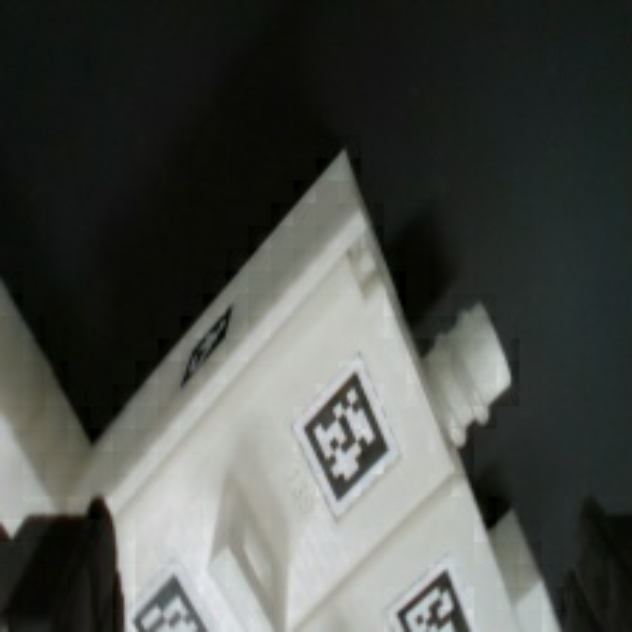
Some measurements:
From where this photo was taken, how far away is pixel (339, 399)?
0.138 m
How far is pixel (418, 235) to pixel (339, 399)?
0.070 m
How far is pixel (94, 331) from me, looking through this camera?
0.193 m
